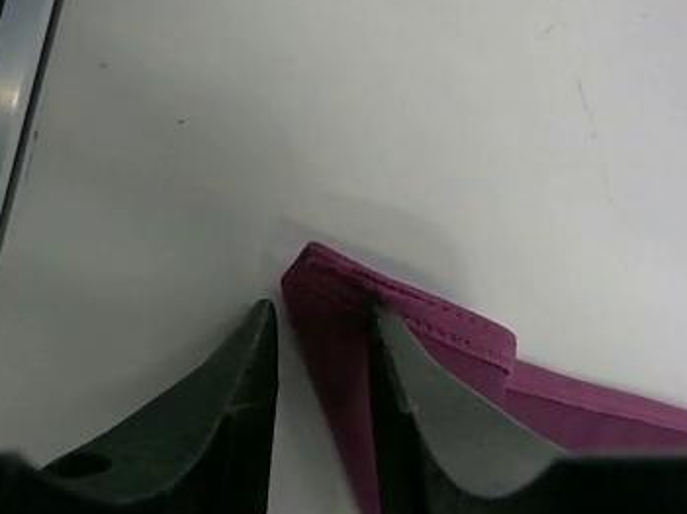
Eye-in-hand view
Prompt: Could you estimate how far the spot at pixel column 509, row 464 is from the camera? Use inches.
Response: Close to 3.0 in.

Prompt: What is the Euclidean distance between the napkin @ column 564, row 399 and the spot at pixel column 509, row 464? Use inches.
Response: Just about 6.2 in.

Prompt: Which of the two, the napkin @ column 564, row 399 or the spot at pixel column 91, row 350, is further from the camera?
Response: Looks like the napkin @ column 564, row 399.

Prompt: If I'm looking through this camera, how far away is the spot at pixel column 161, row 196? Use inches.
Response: Maybe 5.4 in.

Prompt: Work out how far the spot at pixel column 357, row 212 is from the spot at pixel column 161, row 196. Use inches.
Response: About 1.9 in apart.

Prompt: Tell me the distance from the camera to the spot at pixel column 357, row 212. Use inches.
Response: I'd say 6.7 in.

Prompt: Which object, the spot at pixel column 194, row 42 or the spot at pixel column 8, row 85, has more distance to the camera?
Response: The spot at pixel column 194, row 42.

